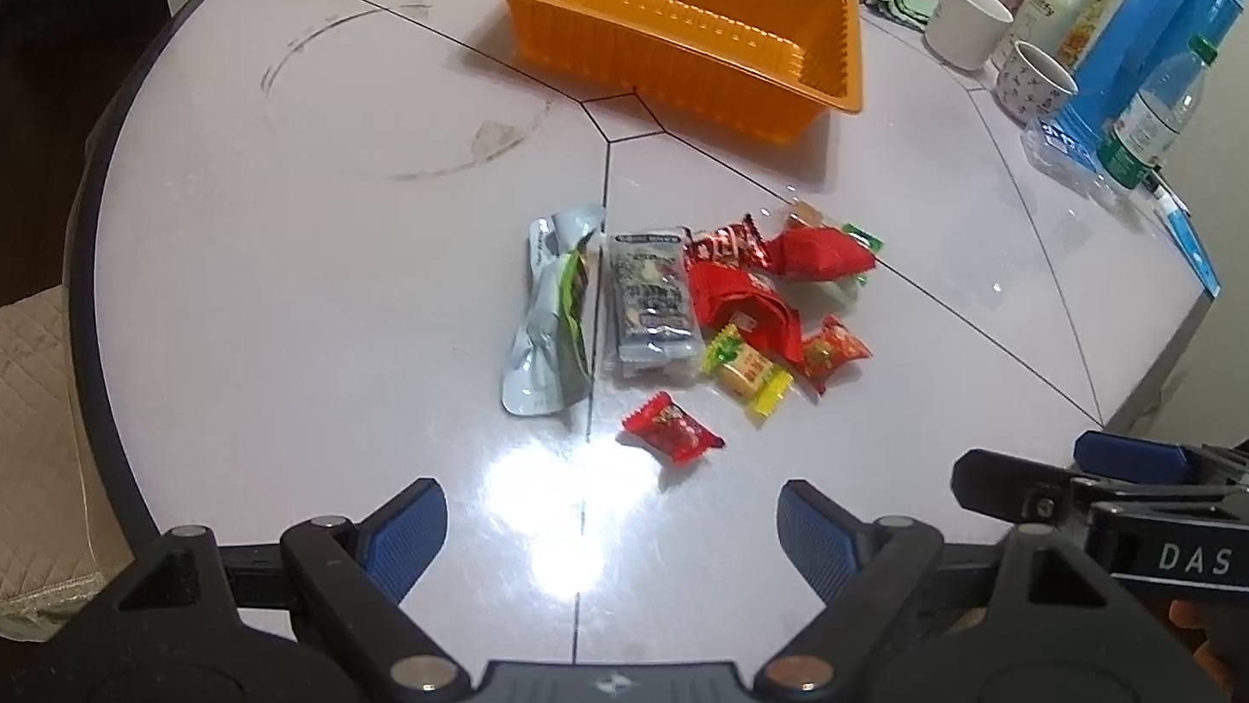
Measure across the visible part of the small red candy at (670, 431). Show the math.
Actual size ≈ 3.6 cm
Edges: (641, 407), (699, 456)
Size in pixels = √((699 − 641)² + (456 − 407)²) = 76 px
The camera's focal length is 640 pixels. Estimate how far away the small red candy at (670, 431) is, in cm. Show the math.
Distance from the camera = focal length × actual size / size in pixels = 640 × 3.6 / 76 = 30.3 cm
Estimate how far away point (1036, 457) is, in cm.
34.4
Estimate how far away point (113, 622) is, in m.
0.056
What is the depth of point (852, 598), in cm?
7.3
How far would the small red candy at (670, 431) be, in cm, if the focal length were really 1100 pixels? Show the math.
Distance from the camera = focal length × actual size / size in pixels = 1100 × 3.6 / 76 = 52.1 cm
